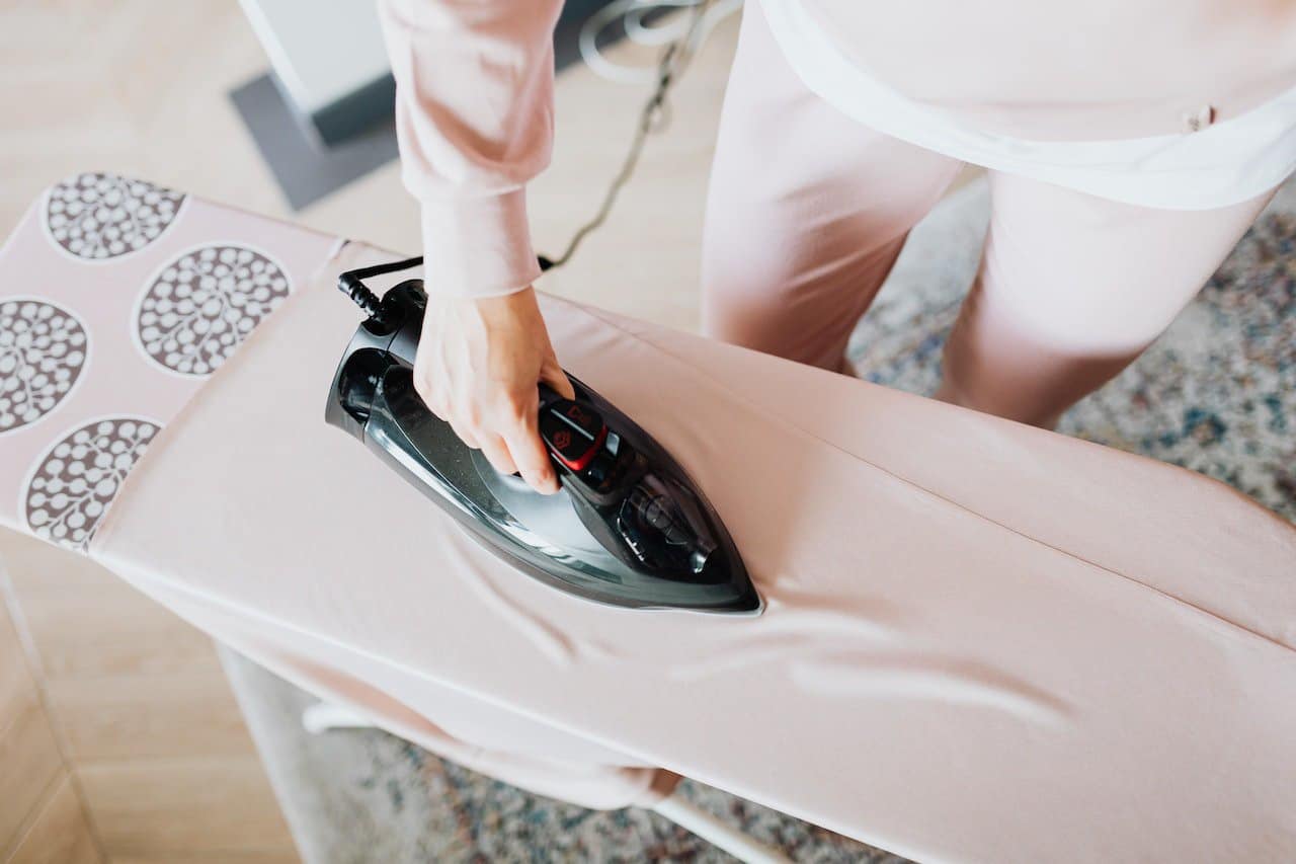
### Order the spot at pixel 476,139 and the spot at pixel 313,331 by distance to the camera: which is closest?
The spot at pixel 476,139.

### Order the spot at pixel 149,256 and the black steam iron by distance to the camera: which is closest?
The black steam iron.

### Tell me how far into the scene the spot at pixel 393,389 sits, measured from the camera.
64.3 centimeters.

